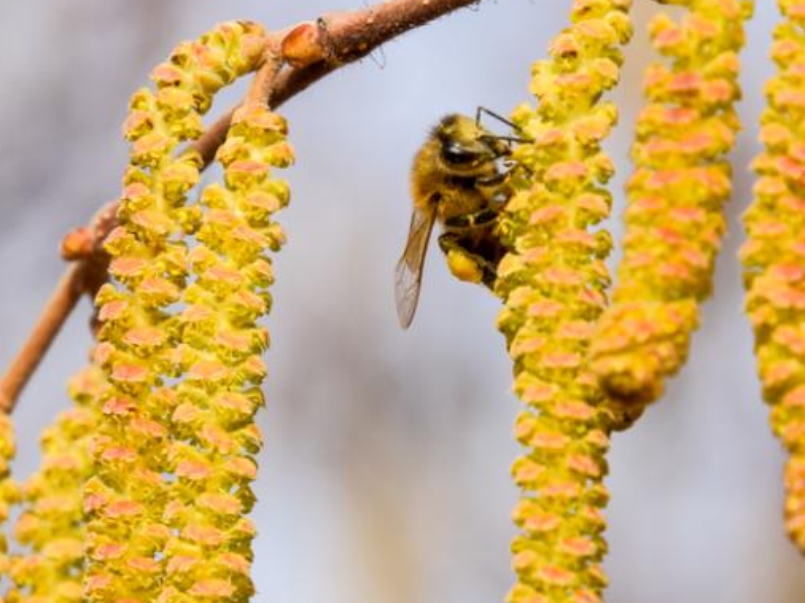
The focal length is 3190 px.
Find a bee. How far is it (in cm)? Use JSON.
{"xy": [455, 204], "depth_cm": 20.2}
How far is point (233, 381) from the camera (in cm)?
14.7
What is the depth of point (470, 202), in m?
0.20
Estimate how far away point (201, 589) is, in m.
0.14
